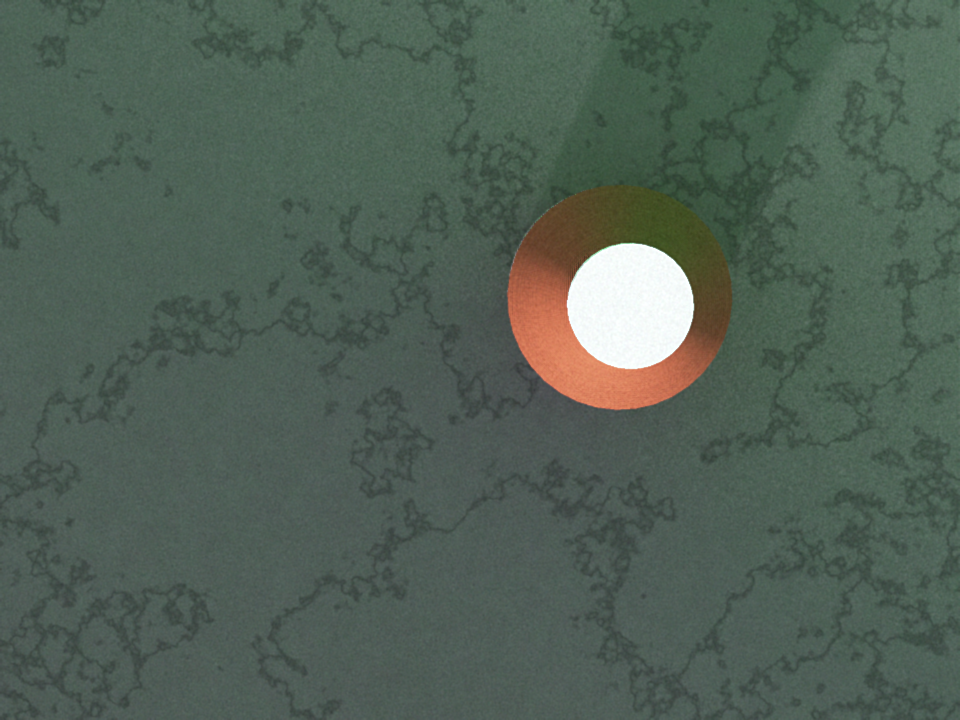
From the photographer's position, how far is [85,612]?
1060 mm

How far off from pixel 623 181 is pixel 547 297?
17.2 cm

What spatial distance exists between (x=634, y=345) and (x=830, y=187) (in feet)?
0.80

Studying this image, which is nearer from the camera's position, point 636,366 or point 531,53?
point 636,366

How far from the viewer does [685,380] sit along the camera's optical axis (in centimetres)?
91.1

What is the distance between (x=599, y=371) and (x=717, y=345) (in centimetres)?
4.2

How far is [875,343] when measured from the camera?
105.4 cm

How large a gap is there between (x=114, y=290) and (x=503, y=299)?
0.12m

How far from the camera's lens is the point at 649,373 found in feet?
2.92

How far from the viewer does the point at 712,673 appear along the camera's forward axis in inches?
41.67

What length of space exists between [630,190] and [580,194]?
1.3cm

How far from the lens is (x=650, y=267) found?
0.82 meters

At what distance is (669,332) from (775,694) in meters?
0.26

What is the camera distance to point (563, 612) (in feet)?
3.47

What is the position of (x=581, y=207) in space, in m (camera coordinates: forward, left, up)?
(0.905, -0.027, 0.040)

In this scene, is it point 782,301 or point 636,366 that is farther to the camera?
point 782,301

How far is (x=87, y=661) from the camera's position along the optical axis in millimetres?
1061

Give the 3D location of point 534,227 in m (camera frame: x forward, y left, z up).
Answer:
(0.914, -0.015, 0.035)

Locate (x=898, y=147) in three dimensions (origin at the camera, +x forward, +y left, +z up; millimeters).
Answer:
(1051, -128, 65)

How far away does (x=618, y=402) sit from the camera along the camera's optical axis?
35.87 inches

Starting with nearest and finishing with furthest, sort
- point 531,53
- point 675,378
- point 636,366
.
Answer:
point 636,366, point 675,378, point 531,53

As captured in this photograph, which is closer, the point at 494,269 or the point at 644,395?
the point at 644,395

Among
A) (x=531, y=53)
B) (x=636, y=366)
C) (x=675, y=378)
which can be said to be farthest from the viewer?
(x=531, y=53)
